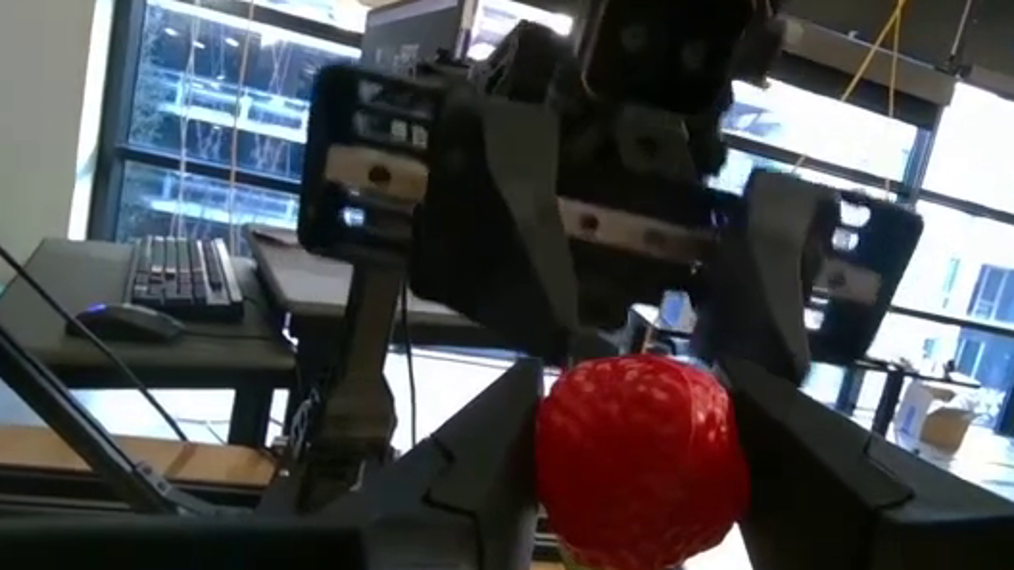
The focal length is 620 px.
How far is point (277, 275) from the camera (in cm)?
99.7
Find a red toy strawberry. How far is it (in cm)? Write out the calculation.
Pixel: (640, 465)
Edges: (538, 492), (737, 441)
Apparent span = √((737 − 538)² + (492 − 441)²) = 205 px
Actual span ≈ 2.8 cm
Distance = focal length × actual span ÷ apparent span = 620 × 2.8 ÷ 205 = 8.5 cm
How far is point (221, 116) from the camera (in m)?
3.21
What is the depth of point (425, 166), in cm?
17.6
